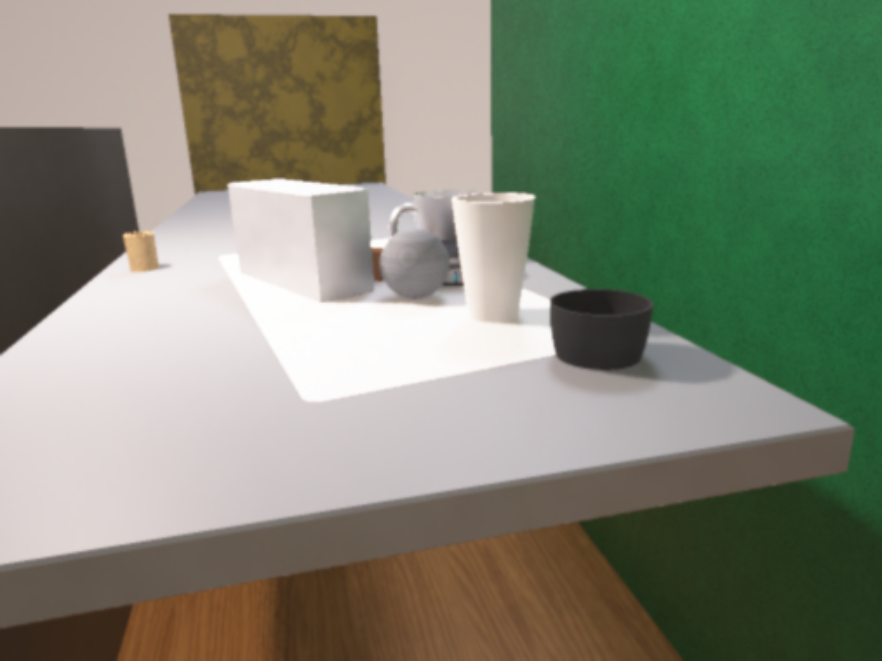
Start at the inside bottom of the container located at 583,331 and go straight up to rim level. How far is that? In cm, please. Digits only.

3.7

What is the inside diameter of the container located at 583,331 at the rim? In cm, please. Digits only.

6.7

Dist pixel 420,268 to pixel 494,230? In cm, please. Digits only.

10.1

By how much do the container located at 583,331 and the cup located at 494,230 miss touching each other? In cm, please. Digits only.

6.1

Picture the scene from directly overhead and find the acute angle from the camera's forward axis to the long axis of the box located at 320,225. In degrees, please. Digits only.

40

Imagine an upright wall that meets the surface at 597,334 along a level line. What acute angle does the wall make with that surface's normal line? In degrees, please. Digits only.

86

